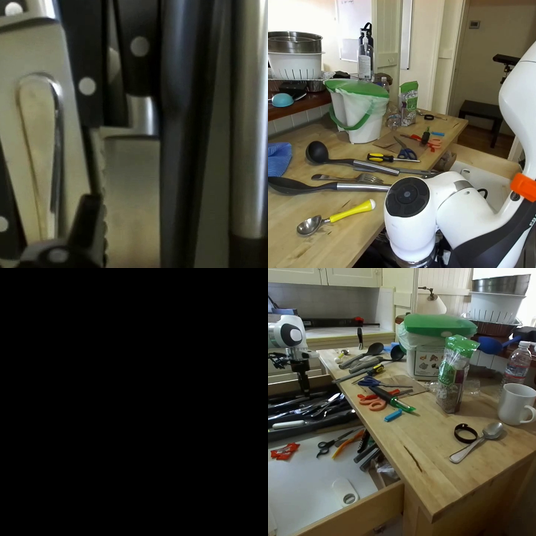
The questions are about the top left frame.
**Question:** What's the distance from my viewpoint to the long black plastic handle located at [188, 91]? A rough figure will do. Reply in plain English.
**Answer:** About 18 centimeters from the camera.

**Question:** How far does the camera sit from the silver handle located at [259, 91]? A rough figure will do. Reply in plain English.
**Answer:** It's roughly 17 centimeters from the lens.

**Question:** camera to the spot at [78, 224] distance pls
A rough figure will do. Reply in plain English.
**Answer:** Maybe 13 centimeters.

**Question:** Would you say the spot at [58, 257] is behind the spot at [18, 175], depth-wise, from the camera's view?
**Answer:** Nope

**Question:** Judge whether the spot at [134, 226] lies more than 40 centimeters away from the camera.
**Answer:** Nope

**Question:** What's the range from the camera to the spot at [42, 79]? A rough figure will do. Reply in plain English.
**Answer:** Its depth is about 19 centimeters.

